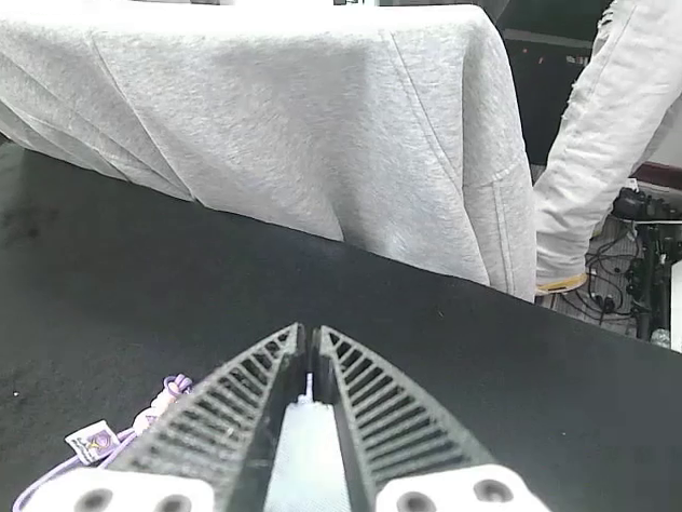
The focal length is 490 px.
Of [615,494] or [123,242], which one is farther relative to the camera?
[123,242]

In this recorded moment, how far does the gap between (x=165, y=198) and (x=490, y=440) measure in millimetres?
385

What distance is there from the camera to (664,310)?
1.013 m

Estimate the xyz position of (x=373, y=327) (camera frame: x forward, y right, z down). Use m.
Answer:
(0.414, 0.028, 0.061)

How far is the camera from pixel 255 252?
46.6 cm

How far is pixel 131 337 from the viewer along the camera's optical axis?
0.416 m

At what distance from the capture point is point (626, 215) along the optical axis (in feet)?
4.327

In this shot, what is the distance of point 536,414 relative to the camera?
1.207ft

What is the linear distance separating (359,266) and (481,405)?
6.22 inches

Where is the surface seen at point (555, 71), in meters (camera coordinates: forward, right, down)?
(1.400, 0.608, -0.523)

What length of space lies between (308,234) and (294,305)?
0.261 feet

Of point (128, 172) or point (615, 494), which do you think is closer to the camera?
point (615, 494)

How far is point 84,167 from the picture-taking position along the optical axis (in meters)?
0.551

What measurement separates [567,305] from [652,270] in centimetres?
19.0

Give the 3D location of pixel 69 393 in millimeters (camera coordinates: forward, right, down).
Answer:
(387, -216, 109)

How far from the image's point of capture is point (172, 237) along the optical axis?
1.580 ft

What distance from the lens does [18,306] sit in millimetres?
439

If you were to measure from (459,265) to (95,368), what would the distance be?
1.037 ft

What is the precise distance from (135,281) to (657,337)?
968 millimetres

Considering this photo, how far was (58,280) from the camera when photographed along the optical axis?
456 mm
